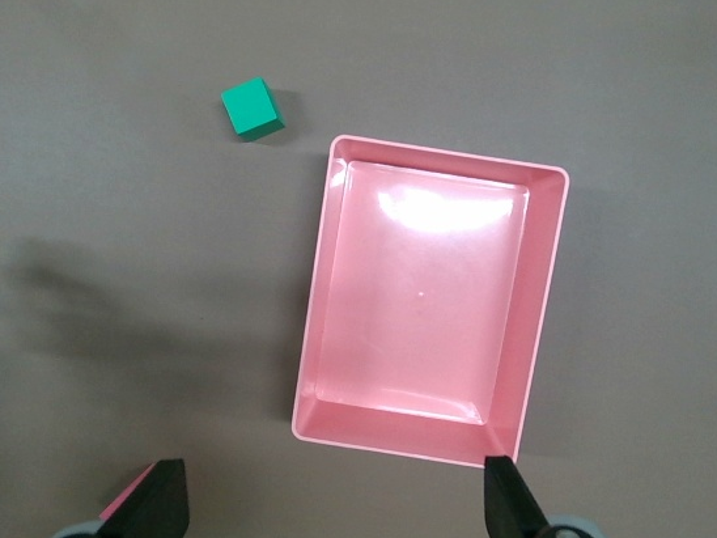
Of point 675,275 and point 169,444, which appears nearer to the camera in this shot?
point 675,275

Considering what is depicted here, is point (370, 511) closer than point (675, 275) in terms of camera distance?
No

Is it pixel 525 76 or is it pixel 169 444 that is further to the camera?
pixel 169 444

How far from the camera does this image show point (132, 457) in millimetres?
653

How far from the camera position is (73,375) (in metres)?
0.65

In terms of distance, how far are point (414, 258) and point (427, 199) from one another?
2.83 inches

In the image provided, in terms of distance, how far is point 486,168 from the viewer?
53.8 centimetres

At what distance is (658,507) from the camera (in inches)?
24.43

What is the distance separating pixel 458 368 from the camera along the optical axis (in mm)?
619

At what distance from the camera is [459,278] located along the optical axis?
24.00 inches

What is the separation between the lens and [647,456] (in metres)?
0.62

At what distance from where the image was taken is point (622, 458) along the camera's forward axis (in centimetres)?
61.8

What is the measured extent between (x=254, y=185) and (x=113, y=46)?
23.5 centimetres

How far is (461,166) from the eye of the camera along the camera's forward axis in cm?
54.9

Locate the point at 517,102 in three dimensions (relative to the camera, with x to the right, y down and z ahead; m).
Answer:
(0.186, -0.194, 0.591)

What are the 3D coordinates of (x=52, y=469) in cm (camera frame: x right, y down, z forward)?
(-40.0, 26.3, 66.1)

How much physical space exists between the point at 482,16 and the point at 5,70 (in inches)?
22.53

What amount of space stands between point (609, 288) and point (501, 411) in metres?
0.20

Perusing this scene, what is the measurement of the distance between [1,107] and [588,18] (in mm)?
706

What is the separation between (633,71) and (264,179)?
0.45 metres

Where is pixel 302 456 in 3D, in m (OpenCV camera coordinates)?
(-0.071, 0.239, 0.641)
